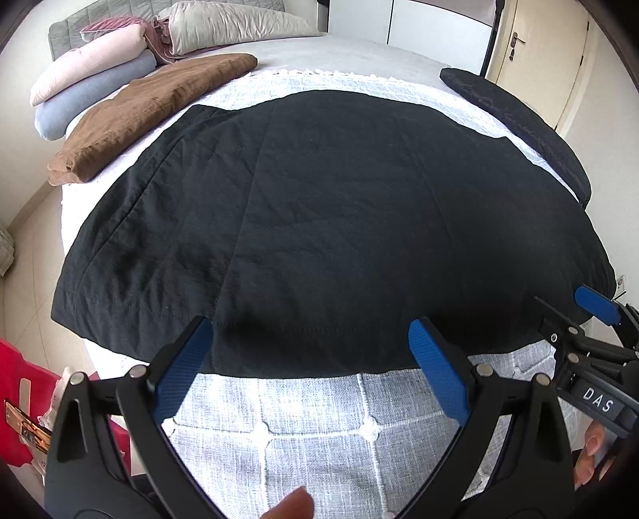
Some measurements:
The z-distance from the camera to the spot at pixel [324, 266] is 14.7 centimetres.
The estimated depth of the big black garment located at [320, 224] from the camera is 16.7 centimetres.
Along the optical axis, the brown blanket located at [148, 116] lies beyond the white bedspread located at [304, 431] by 18.6 centimetres.
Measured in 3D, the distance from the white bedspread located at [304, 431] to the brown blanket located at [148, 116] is 51.2 centimetres.
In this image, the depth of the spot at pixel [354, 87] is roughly 45.2 centimetres.
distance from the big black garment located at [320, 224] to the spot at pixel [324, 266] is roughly 3.4 centimetres
